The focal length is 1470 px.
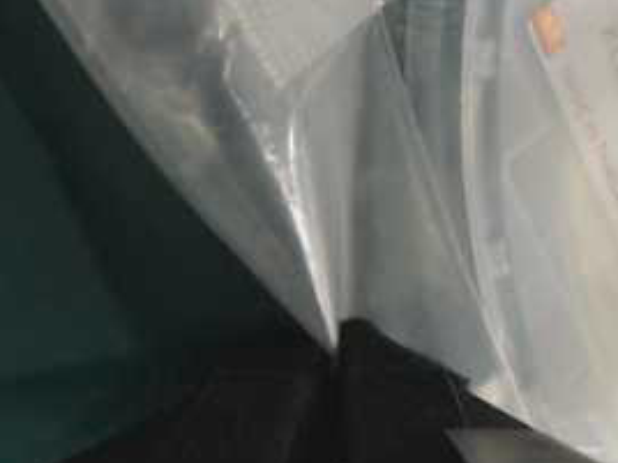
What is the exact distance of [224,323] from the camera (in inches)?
6.27

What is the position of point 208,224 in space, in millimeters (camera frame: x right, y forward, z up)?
(-11, 157, 1)

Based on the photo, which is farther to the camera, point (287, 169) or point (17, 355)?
point (287, 169)

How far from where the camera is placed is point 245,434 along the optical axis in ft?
0.360

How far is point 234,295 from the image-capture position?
15.9 centimetres

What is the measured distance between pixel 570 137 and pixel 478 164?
0.012 metres

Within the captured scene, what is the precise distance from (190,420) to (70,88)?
0.162ft

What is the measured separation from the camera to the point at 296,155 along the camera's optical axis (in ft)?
0.516

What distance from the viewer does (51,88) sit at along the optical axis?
0.150 metres

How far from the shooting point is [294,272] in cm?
15.8

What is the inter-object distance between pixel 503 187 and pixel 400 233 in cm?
1.4

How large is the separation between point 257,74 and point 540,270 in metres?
0.042

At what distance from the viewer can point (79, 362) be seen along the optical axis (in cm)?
13.6

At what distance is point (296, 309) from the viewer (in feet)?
0.520

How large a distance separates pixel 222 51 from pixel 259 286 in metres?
0.026

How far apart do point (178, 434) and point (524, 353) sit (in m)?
0.070

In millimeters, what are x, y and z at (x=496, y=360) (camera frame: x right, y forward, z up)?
(22, 169, -15)

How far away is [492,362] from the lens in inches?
6.63

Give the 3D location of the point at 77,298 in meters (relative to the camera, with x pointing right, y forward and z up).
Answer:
(-0.021, 0.132, -0.006)

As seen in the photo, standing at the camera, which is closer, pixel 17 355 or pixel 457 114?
pixel 17 355
